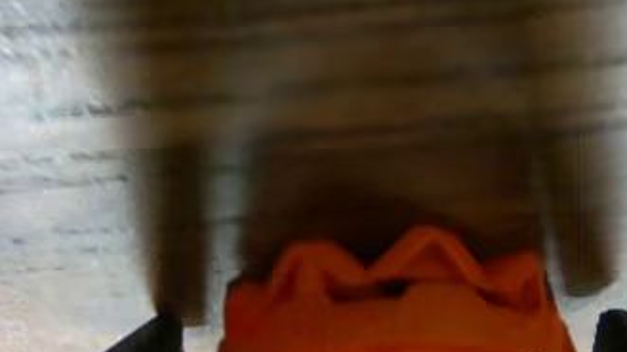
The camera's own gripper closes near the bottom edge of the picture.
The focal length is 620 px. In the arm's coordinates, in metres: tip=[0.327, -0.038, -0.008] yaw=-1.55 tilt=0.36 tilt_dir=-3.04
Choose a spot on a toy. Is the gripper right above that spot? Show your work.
Toy: at (395, 337)
Where the gripper would land: (391, 323)
Error right in the image ~ 0.000 m
Error up in the image ~ 0.028 m, ignoring height (the point only appears below the landing spot because of the viewpoint)
Image right, in the arm's axes = (cos(yaw), sin(yaw)) = (cos(-1.55), sin(-1.55)) = (0.021, -1.000)
Image up, in the arm's axes = (-sin(yaw), cos(yaw)) = (1.000, 0.021)
Move = error right * image right + error up * image up = 0.000 * (0.021, -1.000) + 0.028 * (1.000, 0.021) = (0.028, 0.001) m
New position = tip + move = (0.327, -0.038) + (0.028, 0.001) = (0.355, -0.037) m
Length of the move = sqrt(0.028**2 + 0.001**2) = 0.028 m
Lined up (within 0.02 m)? 0.028 >= 0.02, so no
